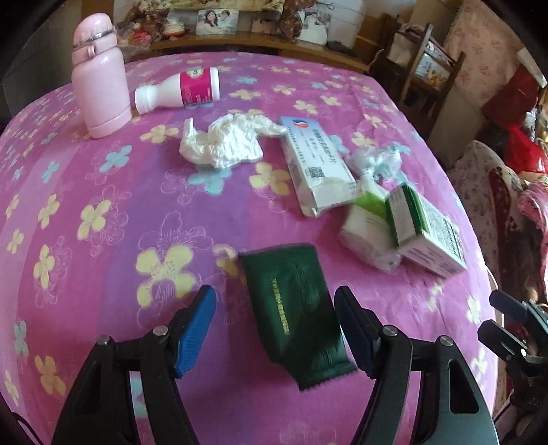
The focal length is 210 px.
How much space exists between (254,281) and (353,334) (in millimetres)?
60

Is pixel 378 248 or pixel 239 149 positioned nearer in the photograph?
pixel 378 248

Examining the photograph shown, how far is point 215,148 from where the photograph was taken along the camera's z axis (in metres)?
0.15

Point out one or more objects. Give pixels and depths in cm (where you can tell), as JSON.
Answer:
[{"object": "green-and-white box", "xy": [425, 233], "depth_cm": 11.3}, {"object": "upright pink flask", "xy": [101, 74]}, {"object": "crumpled tissue", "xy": [223, 144], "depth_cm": 14.8}, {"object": "cloth", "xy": [103, 178], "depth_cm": 14.8}, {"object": "white carton", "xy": [313, 168], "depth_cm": 16.3}, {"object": "small bottle", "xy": [178, 91], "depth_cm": 18.7}]

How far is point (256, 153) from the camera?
0.17 meters

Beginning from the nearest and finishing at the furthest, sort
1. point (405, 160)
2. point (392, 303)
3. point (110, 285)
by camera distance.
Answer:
point (110, 285) < point (392, 303) < point (405, 160)

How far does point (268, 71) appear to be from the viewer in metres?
0.33

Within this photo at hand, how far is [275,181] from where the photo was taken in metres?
0.17

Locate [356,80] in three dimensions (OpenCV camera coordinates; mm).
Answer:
(222, -415, 417)

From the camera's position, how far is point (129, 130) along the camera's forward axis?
186mm

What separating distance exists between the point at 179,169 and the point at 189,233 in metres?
0.07

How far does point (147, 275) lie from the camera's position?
0.12m

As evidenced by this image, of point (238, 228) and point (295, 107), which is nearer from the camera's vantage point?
point (238, 228)

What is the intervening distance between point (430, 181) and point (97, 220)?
0.40 meters

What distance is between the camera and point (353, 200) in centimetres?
15.4

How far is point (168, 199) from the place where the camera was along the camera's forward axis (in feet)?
0.49

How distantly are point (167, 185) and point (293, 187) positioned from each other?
0.348 feet

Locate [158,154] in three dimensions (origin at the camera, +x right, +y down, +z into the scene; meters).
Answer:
(-0.112, -0.079, 0.172)
